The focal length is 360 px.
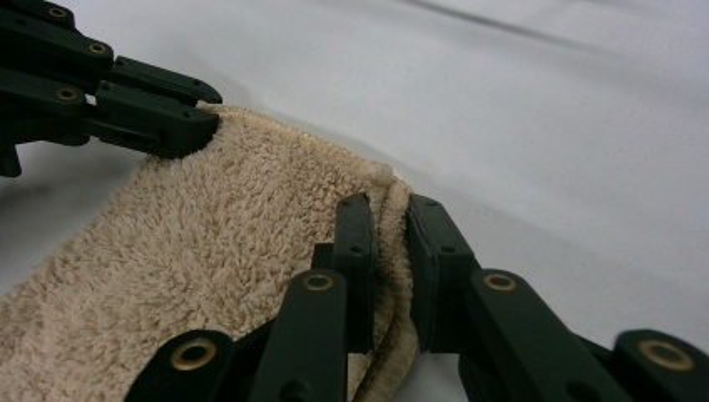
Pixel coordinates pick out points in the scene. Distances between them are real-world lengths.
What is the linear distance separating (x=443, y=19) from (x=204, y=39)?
0.128 m

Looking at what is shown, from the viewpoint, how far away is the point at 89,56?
0.438 ft

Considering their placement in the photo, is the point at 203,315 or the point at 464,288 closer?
the point at 464,288

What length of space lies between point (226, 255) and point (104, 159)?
0.412ft

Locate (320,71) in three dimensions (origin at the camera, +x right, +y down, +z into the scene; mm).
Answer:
(-15, -57, 159)

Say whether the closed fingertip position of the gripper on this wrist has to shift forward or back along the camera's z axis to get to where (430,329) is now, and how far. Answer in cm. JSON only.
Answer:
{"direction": "back", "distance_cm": 3.9}

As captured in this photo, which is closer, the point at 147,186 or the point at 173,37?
the point at 147,186

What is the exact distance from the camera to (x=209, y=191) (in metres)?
0.116

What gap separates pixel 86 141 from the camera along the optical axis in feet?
0.436

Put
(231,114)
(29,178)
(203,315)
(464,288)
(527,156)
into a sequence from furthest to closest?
(29,178) > (231,114) > (527,156) > (203,315) > (464,288)

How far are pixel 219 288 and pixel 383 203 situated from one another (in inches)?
1.89

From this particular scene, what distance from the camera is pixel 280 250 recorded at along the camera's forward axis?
0.314 feet

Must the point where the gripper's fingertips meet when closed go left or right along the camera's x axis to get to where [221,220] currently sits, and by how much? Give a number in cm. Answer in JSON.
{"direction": "left", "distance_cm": 4.8}

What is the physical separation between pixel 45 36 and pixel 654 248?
205mm

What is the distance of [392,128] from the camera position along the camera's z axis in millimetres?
134

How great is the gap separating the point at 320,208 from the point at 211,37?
0.148 meters

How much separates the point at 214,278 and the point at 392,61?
107 millimetres

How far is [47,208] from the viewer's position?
0.176 meters

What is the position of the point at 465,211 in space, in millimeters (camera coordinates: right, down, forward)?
(35, 4, 113)

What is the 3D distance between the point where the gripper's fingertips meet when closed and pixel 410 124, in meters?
0.042

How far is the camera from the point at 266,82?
16.6cm

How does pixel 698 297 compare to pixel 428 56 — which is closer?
pixel 698 297

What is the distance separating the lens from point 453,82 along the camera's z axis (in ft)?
0.442

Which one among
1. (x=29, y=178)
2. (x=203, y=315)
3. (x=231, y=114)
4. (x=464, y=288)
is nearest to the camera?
(x=464, y=288)

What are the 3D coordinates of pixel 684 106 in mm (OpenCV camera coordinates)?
(98, -28, 106)

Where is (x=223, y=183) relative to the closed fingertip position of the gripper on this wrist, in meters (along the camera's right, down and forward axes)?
(-0.051, -0.012, 0.004)

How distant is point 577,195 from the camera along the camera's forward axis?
105mm
